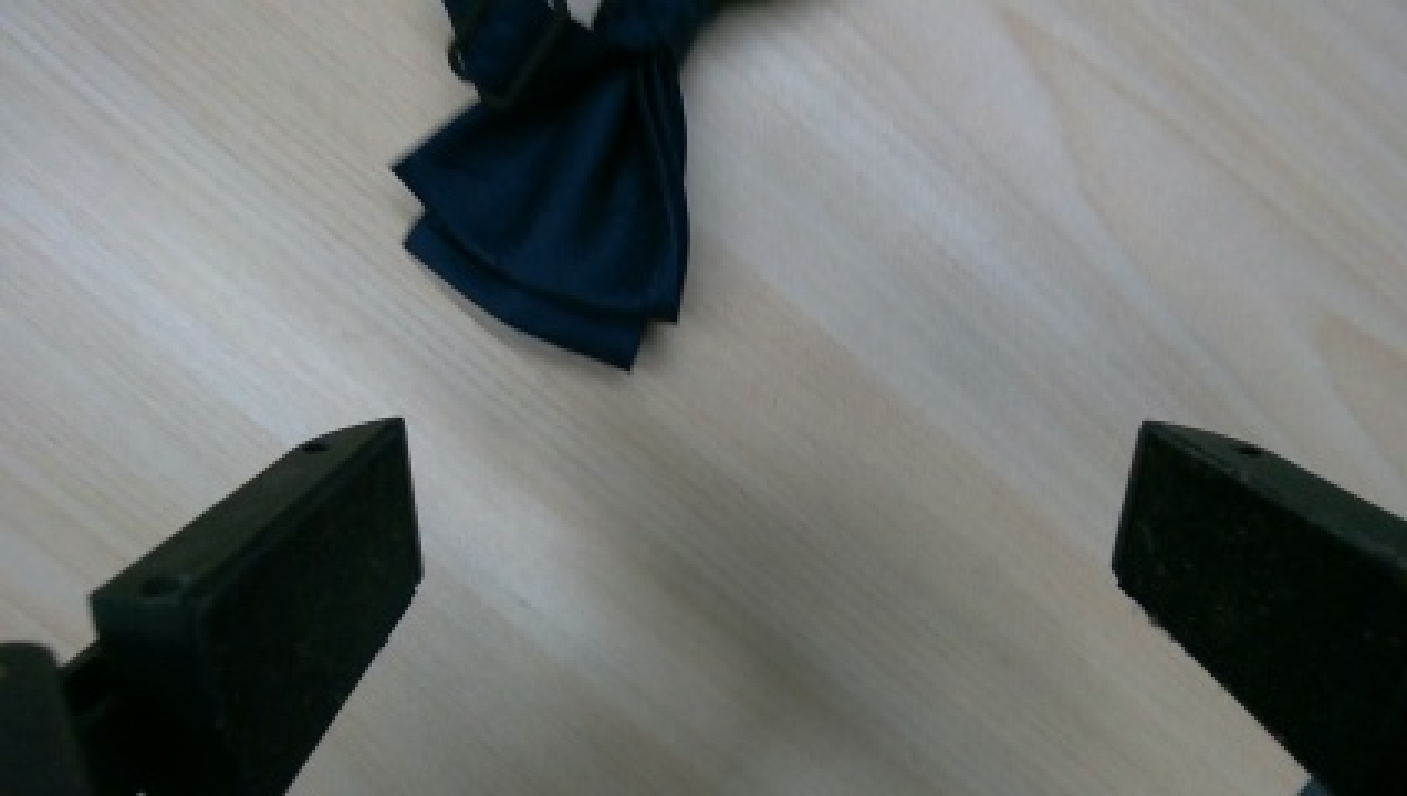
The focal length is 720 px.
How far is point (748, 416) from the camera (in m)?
0.141
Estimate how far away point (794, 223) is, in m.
0.140
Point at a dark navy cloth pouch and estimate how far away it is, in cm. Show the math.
Pixel: (545, 180)
Opposite edges: (411, 156), (681, 185)
Size in pixels = √((681 − 411)² + (185 − 156)²) = 272 px
Physical size ≈ 4.7 cm
Distance from the camera = focal length × physical size ÷ size in pixels = 720 × 4.7 ÷ 272 = 12.4 cm
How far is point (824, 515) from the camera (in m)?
0.143
